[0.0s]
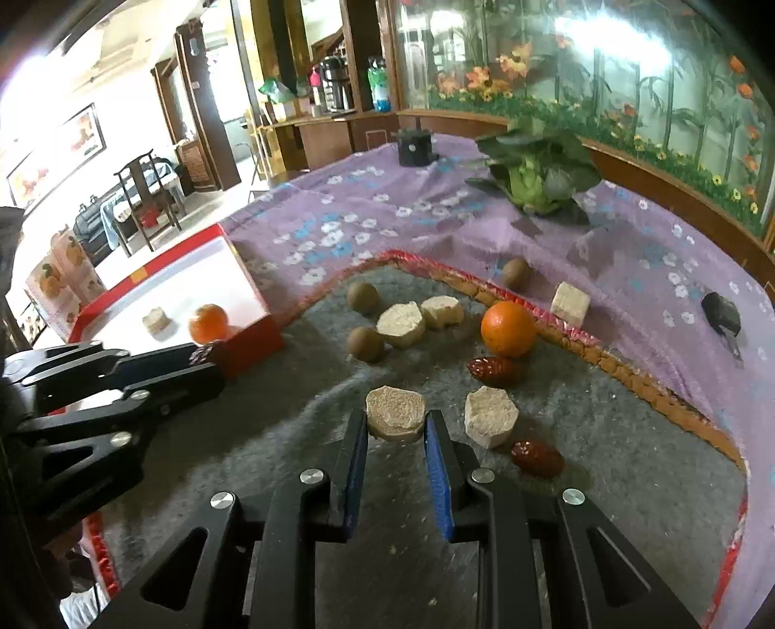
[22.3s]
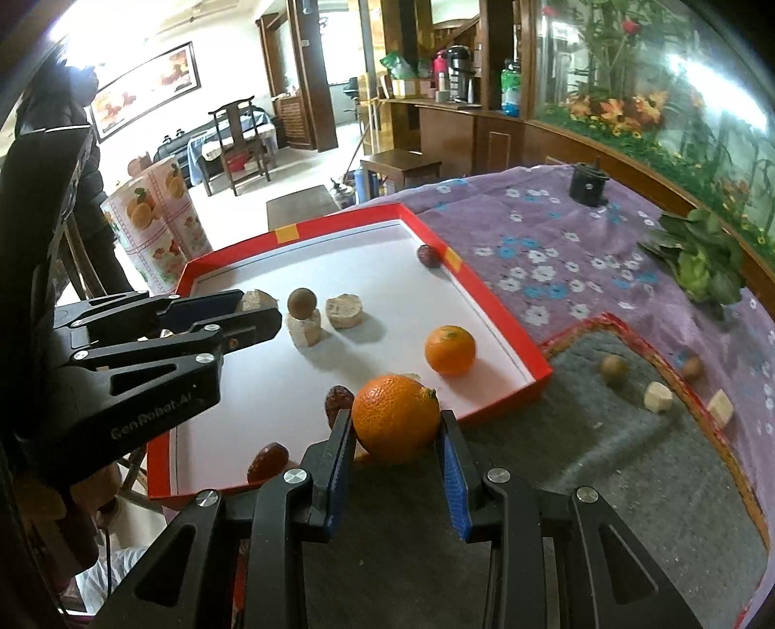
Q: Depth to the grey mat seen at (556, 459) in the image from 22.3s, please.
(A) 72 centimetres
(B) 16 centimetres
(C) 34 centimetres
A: (B)
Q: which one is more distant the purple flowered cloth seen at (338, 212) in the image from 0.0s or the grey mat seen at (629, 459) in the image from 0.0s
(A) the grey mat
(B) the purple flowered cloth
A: (B)
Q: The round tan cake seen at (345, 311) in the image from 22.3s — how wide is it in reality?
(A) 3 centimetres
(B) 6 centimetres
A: (A)
